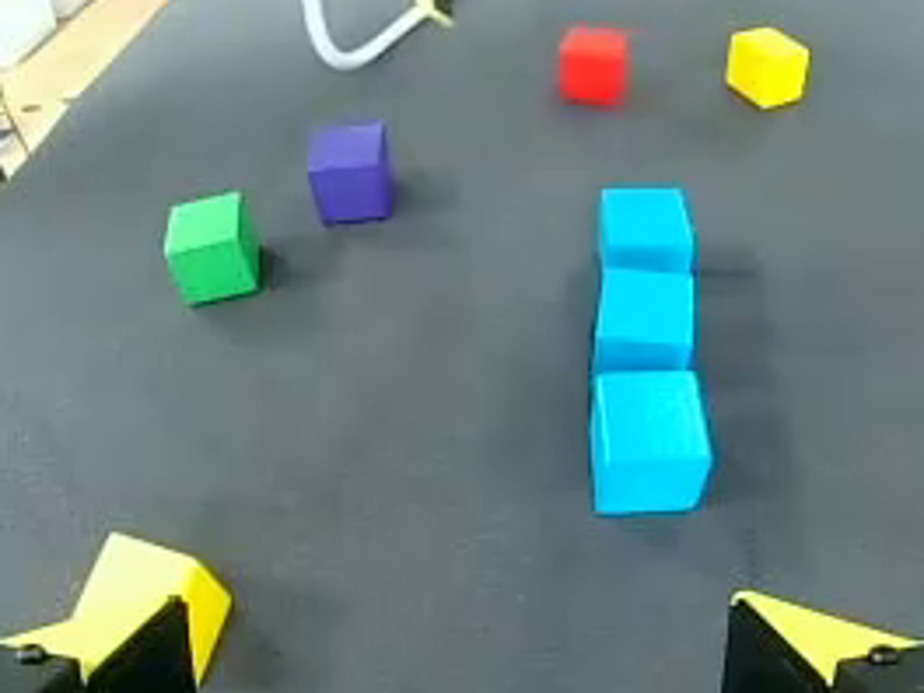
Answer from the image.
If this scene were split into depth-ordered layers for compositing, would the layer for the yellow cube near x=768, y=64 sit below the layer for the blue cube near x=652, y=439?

Yes

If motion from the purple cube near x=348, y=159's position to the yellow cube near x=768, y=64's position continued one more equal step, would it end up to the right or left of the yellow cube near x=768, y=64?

Right

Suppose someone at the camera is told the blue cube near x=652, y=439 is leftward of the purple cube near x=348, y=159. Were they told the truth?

No

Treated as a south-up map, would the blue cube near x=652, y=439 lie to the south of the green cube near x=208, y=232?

No

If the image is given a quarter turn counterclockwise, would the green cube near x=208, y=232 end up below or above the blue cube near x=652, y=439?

Below

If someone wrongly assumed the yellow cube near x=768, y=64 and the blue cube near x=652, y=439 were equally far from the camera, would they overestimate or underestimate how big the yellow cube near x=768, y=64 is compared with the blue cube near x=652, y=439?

Underestimate

